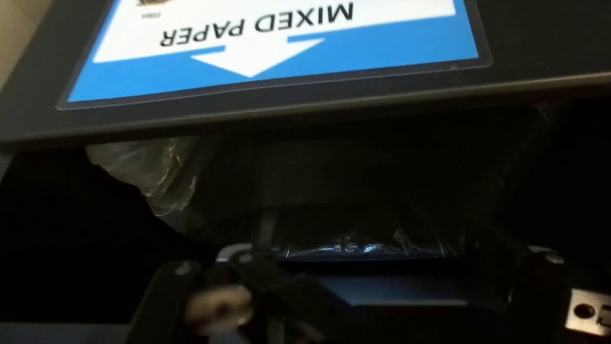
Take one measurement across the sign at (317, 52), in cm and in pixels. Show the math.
Real size ~ 28.6 cm
Endpoints: (88, 52), (478, 52)
Size in pixels = 478 - 88 = 390 px
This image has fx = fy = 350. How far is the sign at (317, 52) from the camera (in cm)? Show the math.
Depth = focal length * real size / size in pixels = 350 * 28.6 / 390 = 25.7 cm
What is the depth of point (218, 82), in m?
0.24
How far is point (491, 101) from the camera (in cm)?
20.4
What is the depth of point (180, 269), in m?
0.10
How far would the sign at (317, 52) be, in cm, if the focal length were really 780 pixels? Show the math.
Depth = focal length * real size / size in pixels = 780 * 28.6 / 390 = 57.2 cm
